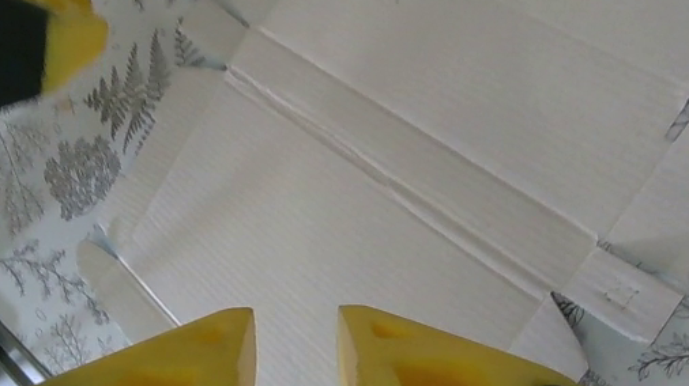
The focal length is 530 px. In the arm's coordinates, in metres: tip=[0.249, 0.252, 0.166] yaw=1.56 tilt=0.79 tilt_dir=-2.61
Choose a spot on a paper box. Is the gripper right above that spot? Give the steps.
Paper box: pixel (422, 74)
Spot straight below the gripper: (460, 278)
Gap right in the picture ≈ -0.009 m
Gap up in the picture ≈ 0.092 m
Picture right, in the arm's axes = (cos(yaw), sin(yaw)) = (cos(1.56), sin(1.56)) = (0.011, 1.000)
Picture up, in the arm's axes = (-sin(yaw), cos(yaw)) = (-1.000, 0.011)
Move = gap right × picture right + gap up × picture up = -0.009 × (0.011, 1.000) + 0.092 × (-1.000, 0.011) = (-0.092, -0.008) m
Target = tip + move = (0.249, 0.252) + (-0.092, -0.008) = (0.157, 0.244) m
Length of the move = √((-0.092)² + (-0.008)²) = 0.092 m
Lined up (within 0.02 m)? 0.092 ≥ 0.02, so no
